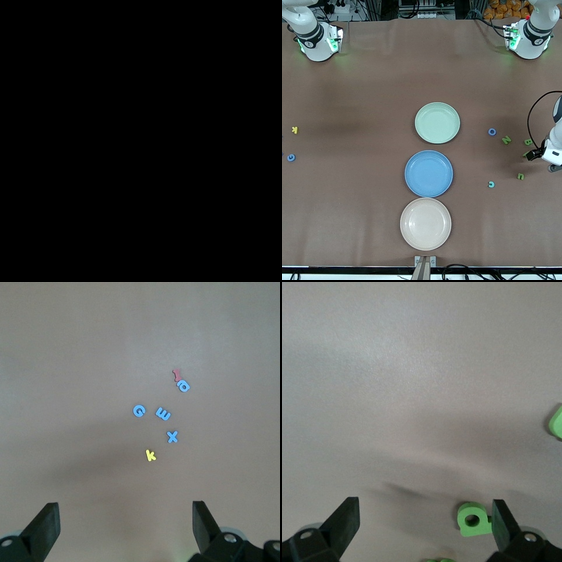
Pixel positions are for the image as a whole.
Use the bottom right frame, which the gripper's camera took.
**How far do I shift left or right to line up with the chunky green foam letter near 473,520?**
About 3.8 cm right.

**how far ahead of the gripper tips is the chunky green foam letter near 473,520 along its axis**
Around 2.0 cm to go.

